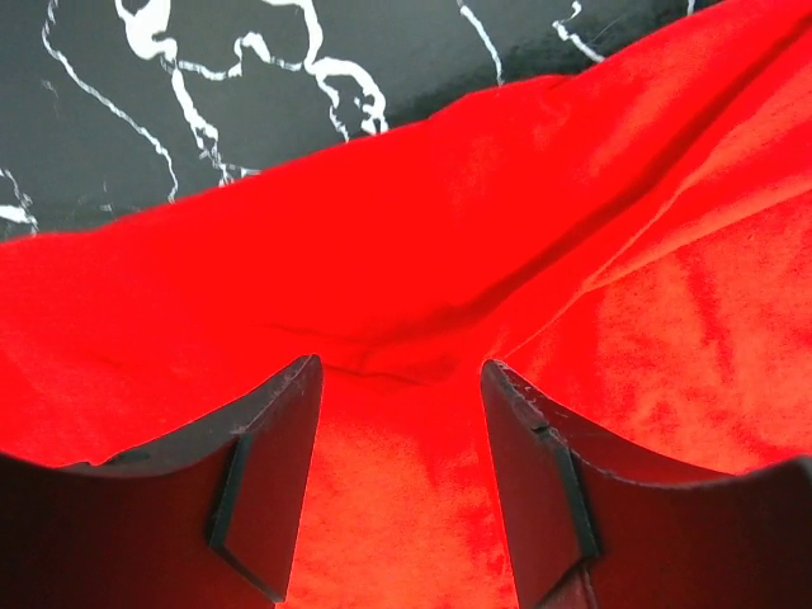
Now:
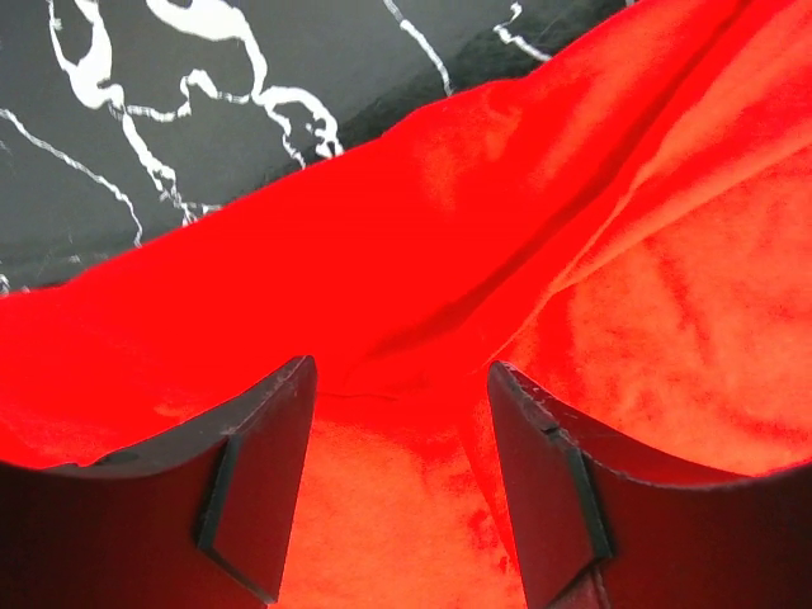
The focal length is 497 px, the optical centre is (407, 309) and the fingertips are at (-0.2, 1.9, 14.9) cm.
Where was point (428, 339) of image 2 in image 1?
[451, 326]
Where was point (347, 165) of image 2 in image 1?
[387, 145]
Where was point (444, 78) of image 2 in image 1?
[497, 67]
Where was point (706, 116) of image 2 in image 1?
[755, 131]
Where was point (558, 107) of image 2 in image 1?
[609, 106]
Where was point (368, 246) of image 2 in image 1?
[401, 227]
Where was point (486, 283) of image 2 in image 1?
[515, 277]
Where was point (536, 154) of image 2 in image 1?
[581, 151]
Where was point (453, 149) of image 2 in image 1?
[498, 138]
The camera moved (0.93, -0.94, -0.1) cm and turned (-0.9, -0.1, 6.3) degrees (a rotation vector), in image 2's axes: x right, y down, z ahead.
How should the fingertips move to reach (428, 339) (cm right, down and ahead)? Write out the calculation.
In image 1: (451, 326)
Lens distortion: small
Without the rotation = (451, 326) rotated by (0.9, 0.1, -6.3) degrees = (453, 313)
Shift in y = 313 − 339 = -26 px
Pixels from centre = 313 − 309 = 4 px
Depth = (focal length × move down − pixels from centre × move ahead) / shift = (497 × (-0.94) − 4 × (-0.1)) / (-26) = (-467.18 − (-0.4)) / (-26) = -466.78 / (-26) = 18.0 cm
Right of the camera = (x − centre x) × depth / focal length = (428 − 407) × 18.0 / 497 = 0.8 cm
Down from the camera = (y − centre y) × depth / focal length = (339 − 309) × 18.0 / 497 = 1.1 cm
Offset = (right, down, depth) − fingertips = (0.8, 1.1, 18.0) − (-0.2, 1.9, 14.9) = (1.0, -0.8, 3.1) cm
Between the fingers? no
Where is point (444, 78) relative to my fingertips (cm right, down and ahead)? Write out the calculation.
In image 1: (497, 67)
Lens distortion: small
Without the rotation = (497, 67) rotated by (0.9, 0.1, -6.3) degrees = (471, 49)
Shift in y = 49 − 78 = -29 px
Pixels from centre = 49 − 309 = -260 px
Depth = (focal length × move down − pixels from centre × move ahead) / shift = (497 × (-0.94) − (-260) × (-0.1)) / (-29) = (-467.18 − 26) / (-29) = -493.18 / (-29) = 17.0 cm
Right of the camera = (x − centre x) × depth / focal length = (444 − 407) × 17.0 / 497 = 1.3 cm
Down from the camera = (y − centre y) × depth / focal length = (78 − 309) × 17.0 / 497 = -7.9 cm
Offset = (right, down, depth) − fingertips = (1.3, -7.9, 17.0) − (-0.2, 1.9, 14.9) = (1.5, -9.8, 2.1) cm
Between the fingers? no
